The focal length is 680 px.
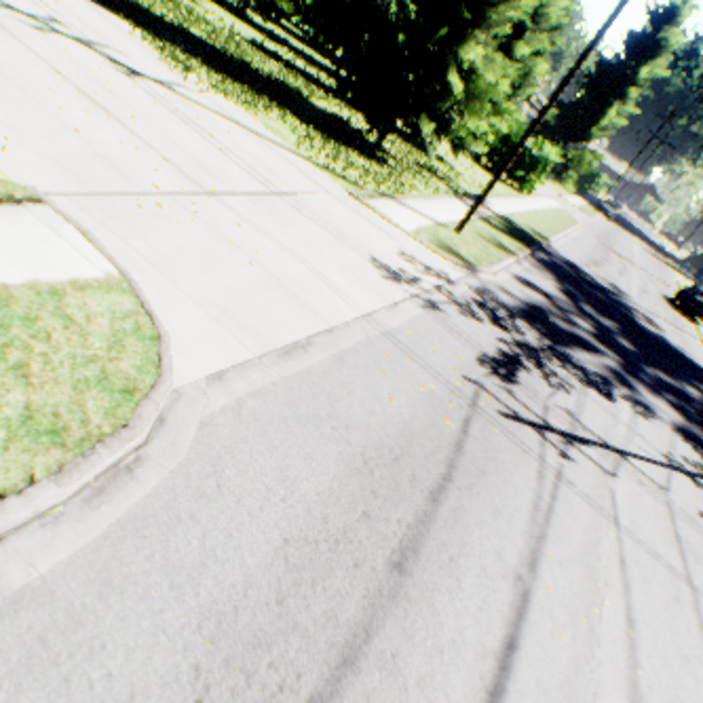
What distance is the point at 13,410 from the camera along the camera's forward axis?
4.77m

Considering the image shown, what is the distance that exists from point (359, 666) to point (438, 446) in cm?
404

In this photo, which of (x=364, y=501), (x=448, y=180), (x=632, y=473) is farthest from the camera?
(x=448, y=180)

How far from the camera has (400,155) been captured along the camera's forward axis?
1057 inches

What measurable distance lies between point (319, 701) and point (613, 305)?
26.0 meters

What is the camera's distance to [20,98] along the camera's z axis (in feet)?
32.6

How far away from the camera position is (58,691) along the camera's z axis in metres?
3.39

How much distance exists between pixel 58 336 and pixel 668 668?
7.29 m

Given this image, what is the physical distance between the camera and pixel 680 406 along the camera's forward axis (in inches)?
767

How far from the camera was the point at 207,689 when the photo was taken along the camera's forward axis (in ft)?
12.9

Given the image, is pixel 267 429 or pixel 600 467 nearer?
pixel 267 429

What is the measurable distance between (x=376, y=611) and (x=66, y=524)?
8.46ft

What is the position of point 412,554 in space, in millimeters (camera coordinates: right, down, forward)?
(582, 1971, 6314)

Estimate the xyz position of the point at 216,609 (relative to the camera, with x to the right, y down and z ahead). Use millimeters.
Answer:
(-948, 1817, 4475)

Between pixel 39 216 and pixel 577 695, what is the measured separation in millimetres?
7253

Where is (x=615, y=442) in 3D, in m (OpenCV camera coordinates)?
(5.01, 1.83, 13.14)

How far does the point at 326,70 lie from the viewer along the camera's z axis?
34.4m

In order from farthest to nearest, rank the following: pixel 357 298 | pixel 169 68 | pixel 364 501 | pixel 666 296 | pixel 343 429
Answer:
pixel 666 296 > pixel 169 68 > pixel 357 298 > pixel 343 429 > pixel 364 501

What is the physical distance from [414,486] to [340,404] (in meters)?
1.33

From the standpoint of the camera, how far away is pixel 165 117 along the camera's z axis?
1332 centimetres

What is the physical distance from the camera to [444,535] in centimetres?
692

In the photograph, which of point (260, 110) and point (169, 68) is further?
point (260, 110)

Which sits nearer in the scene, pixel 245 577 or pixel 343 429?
pixel 245 577
